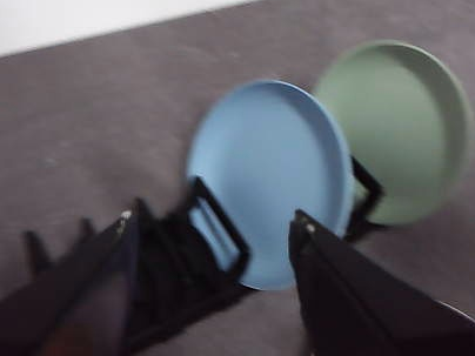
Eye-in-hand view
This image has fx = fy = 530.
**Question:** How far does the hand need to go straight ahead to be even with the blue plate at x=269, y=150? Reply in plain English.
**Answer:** The approach-axis offset between the TCP and the blue plate is 0.377 meters.

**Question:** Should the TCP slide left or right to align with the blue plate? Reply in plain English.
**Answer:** Relative to the gripper, the blue plate is on the right.

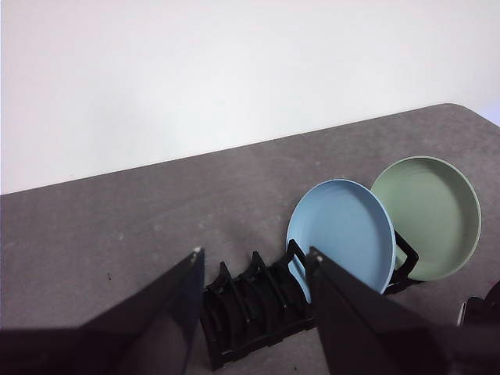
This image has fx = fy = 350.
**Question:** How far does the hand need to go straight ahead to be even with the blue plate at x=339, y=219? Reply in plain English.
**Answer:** The approach-axis offset between the TCP and the blue plate is 0.385 meters.

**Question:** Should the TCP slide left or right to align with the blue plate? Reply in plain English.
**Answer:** Relative to the gripper, the blue plate is on the right.

